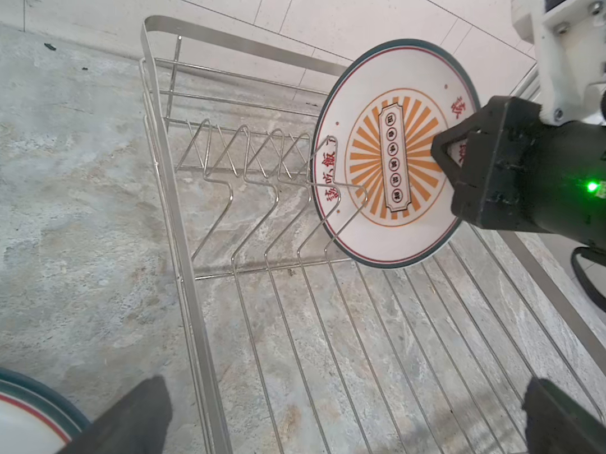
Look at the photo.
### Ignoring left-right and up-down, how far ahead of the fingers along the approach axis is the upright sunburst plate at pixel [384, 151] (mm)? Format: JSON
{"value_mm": 248}

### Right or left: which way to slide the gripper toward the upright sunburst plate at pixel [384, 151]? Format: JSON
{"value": "right"}

